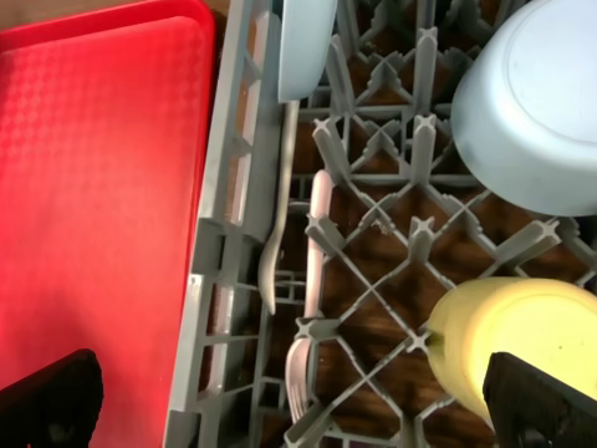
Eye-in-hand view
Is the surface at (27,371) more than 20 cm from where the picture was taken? yes
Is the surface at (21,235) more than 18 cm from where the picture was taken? yes
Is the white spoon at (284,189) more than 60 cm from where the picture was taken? no
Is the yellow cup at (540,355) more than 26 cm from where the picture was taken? no
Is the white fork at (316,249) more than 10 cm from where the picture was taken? yes
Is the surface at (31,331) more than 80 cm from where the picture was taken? no
